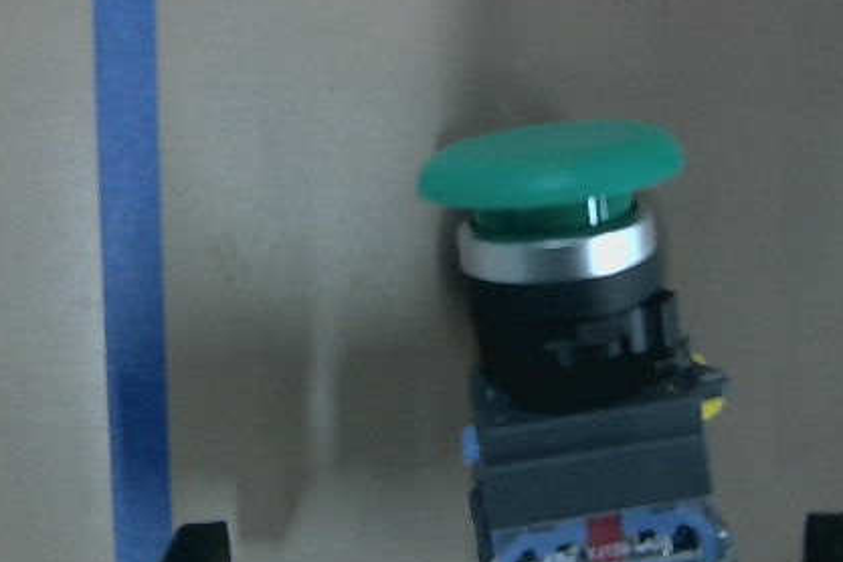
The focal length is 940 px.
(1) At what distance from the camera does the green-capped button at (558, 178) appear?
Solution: 12.5 centimeters.
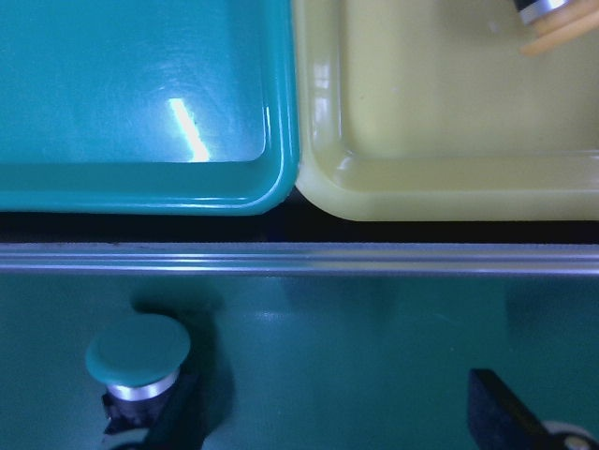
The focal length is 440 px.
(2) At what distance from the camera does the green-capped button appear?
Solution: 19.0 centimeters.
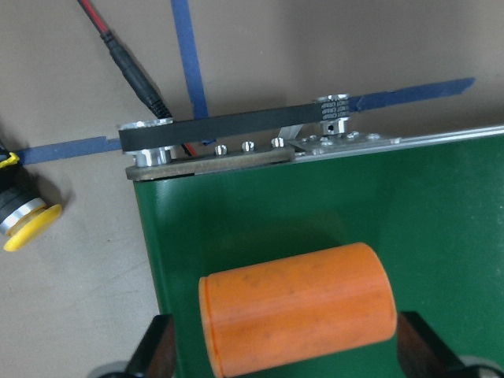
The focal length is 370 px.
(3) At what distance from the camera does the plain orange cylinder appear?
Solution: 15.3 centimeters.
